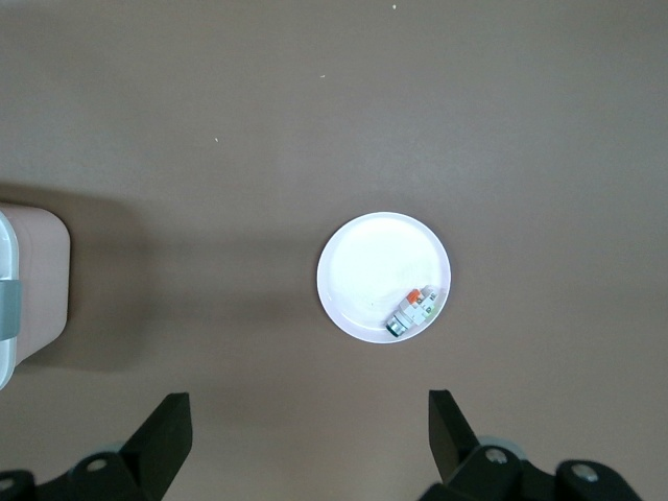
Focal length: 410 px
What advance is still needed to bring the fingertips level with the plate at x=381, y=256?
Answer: about 40.4 cm
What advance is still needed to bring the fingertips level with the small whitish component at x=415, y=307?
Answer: about 37.5 cm
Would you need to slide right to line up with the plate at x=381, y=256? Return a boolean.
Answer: true
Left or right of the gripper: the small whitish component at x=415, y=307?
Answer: right
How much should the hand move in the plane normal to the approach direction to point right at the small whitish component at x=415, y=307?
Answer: right 12.2 cm / down 5.9 cm
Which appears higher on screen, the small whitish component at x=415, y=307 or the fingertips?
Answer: the small whitish component at x=415, y=307
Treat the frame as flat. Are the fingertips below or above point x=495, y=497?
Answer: above
